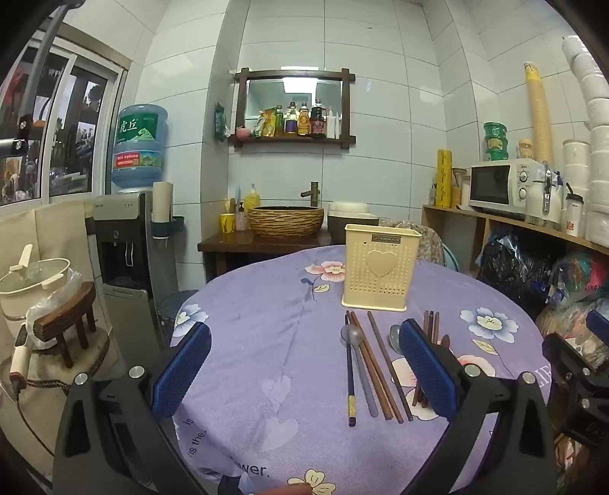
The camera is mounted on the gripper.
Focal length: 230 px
From where the camera sits, does the spot at pixel (405, 180) lie nearer than the spot at pixel (289, 313)? Return a boolean. False
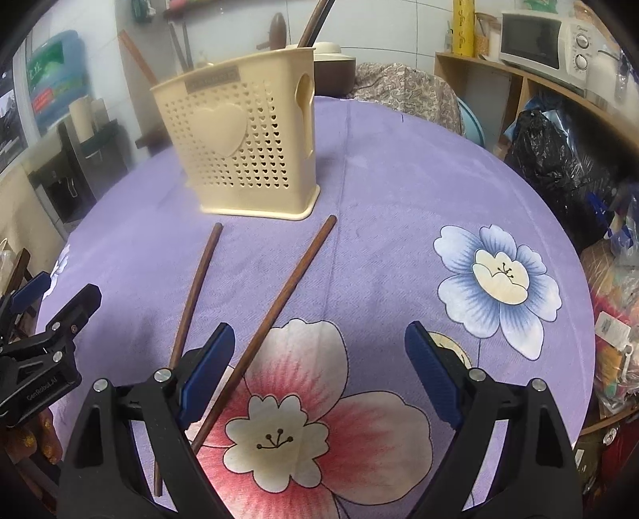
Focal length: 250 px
From where the camera sits, does the spot at pixel (136, 261) lie nearer than the spot at pixel (496, 113)? Return a boolean. True
